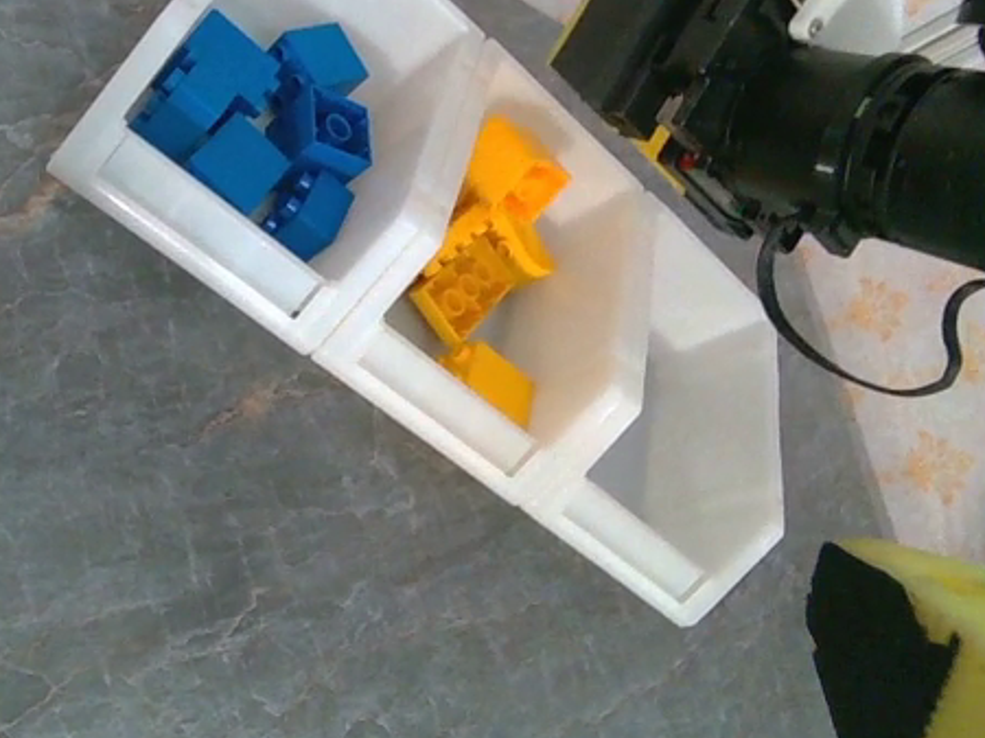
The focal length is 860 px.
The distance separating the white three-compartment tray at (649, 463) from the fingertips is 432 mm.
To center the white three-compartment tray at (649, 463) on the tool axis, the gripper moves 151 mm to the right and 240 mm down.
